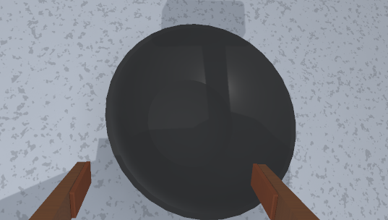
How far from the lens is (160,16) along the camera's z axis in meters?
0.210

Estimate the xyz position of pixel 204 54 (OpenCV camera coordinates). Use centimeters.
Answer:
(0.6, -4.2, 19.2)

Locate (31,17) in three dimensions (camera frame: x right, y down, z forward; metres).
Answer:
(-0.123, -0.069, 0.178)

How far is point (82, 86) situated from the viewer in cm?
17.8

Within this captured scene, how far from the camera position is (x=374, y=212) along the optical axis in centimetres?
22.3

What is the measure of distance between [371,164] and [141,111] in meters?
0.194

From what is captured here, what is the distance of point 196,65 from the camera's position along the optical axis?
0.196 metres

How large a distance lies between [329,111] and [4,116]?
0.251 meters

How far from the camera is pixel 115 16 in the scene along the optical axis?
19.8 cm

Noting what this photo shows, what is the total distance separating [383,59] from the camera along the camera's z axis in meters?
0.269

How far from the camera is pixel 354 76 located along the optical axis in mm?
253

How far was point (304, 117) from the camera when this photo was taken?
8.91 inches
